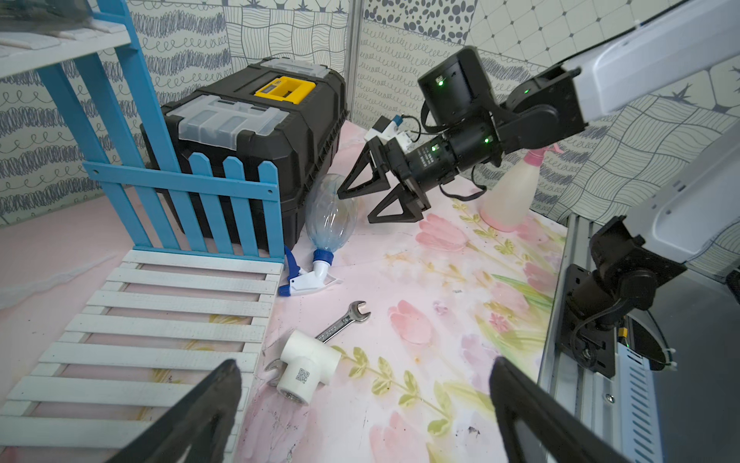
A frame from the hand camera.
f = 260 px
Calculate the end-effector-frame translation, excluding approach, that aligns the gripper with the black toolbox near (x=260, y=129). Answer in centimetres. Return JSON. Count right and up as positive.
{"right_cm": -13.0, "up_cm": 4.2}
Determine if the end effector, advanced 20 cm along its pointing direction, would still be short of the black toolbox. Return JSON.
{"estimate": true}
